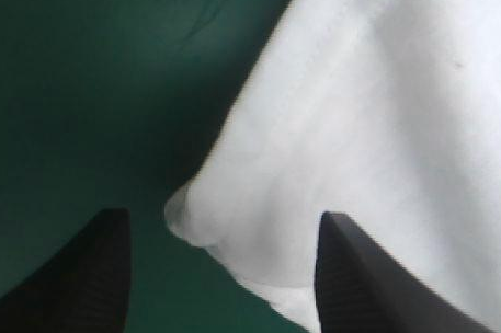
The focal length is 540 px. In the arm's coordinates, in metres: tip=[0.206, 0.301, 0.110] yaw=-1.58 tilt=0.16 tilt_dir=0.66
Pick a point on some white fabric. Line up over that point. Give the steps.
White fabric: at (401, 105)
Where the gripper would land: (229, 213)
Offset right in the picture ≈ 0.042 m
Offset up in the picture ≈ 0.029 m
Picture right, in the arm's axes = (cos(yaw), sin(yaw)) = (cos(-1.58), sin(-1.58)) = (-0.009, -1.000)
Picture up, in the arm's axes = (-sin(yaw), cos(yaw)) = (1.000, -0.009)
Move = offset right · picture right + offset up · picture up = 0.042 · (-0.009, -1.000) + 0.029 · (1.000, -0.009) = (0.029, -0.042) m
Goal = tip + move = (0.206, 0.301) + (0.029, -0.042) = (0.235, 0.259) m
Length of the move = √(0.029² + (-0.042)²) = 0.051 m
Lined up already (within 0.02 m)? 0.051 ≥ 0.02, so no
